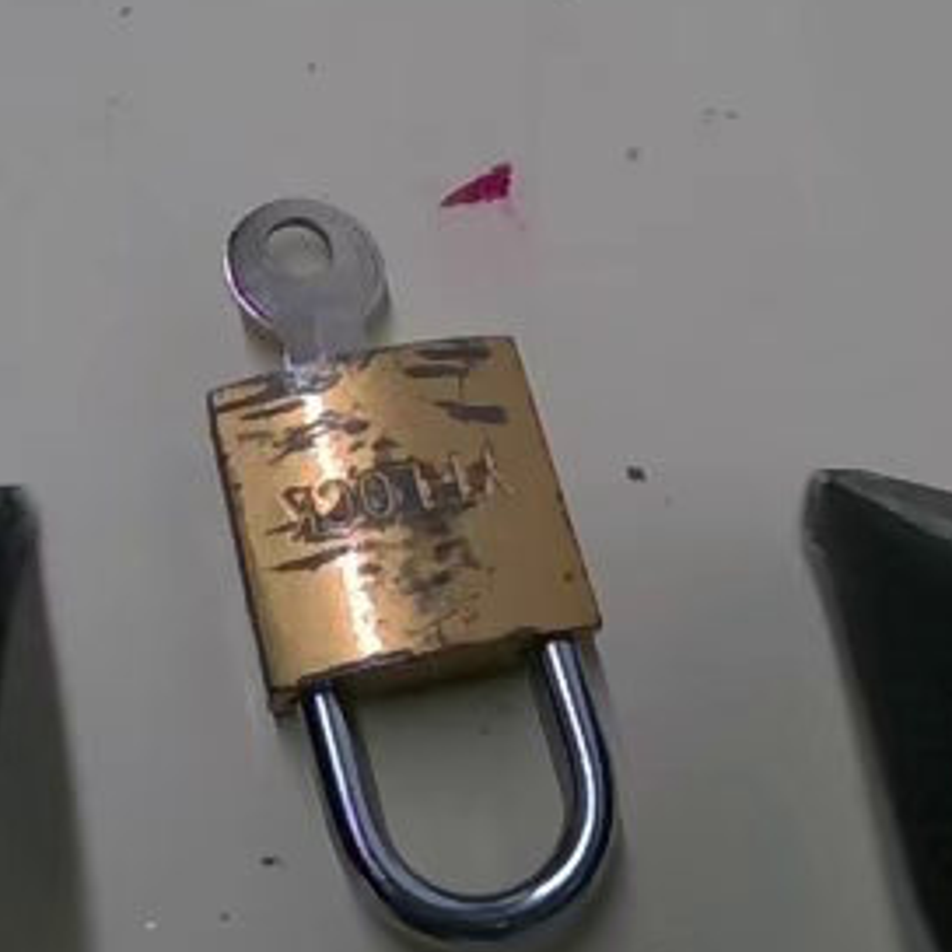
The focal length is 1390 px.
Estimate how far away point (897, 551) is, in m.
0.09
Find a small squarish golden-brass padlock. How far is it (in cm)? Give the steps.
Location: (390, 484)
Endpoints: (337, 211), (495, 939)
Size in pixels = sqrt((495 - 337)^2 + (939 - 211)^2) = 745 px
Physical size ≈ 5.8 cm
Depth = focal length * physical size / size in pixels = 1390 * 5.8 / 745 = 10.8 cm
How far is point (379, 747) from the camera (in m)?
0.10
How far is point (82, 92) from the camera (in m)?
0.12
